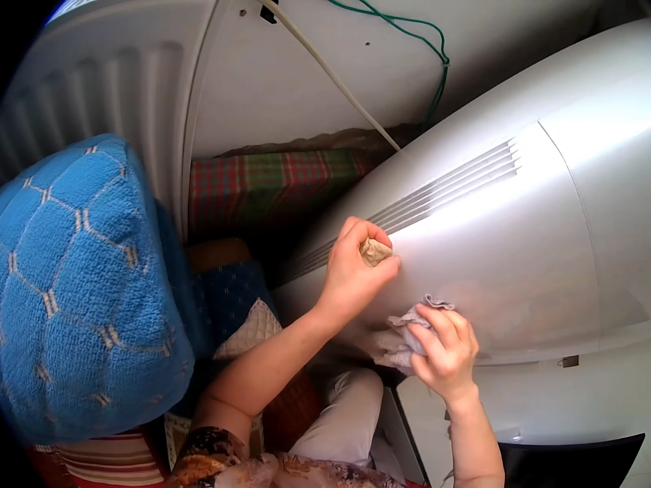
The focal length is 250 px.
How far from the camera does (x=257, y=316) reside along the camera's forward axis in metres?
0.469

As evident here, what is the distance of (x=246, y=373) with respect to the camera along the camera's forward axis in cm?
27.3

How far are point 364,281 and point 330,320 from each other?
0.187ft

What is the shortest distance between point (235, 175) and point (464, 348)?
18.31 inches

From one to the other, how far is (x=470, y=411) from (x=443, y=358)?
0.117 metres

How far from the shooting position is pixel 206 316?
412 mm

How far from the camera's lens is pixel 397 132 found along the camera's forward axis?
0.633 meters

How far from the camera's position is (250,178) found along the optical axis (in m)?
0.452

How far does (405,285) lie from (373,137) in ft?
1.484

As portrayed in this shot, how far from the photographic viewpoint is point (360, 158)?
620mm

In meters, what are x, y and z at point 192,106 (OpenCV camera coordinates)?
(-0.214, -0.215, 0.310)

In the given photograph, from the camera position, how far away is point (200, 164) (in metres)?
0.393

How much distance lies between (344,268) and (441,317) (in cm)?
14.1

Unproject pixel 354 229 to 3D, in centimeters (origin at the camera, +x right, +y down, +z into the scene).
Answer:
(3.4, -1.7, 29.4)

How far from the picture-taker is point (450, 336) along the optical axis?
271 mm

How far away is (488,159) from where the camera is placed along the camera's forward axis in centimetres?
22.0

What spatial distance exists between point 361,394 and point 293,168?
531mm

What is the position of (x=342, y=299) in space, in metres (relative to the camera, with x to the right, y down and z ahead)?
(0.018, 0.060, 0.266)
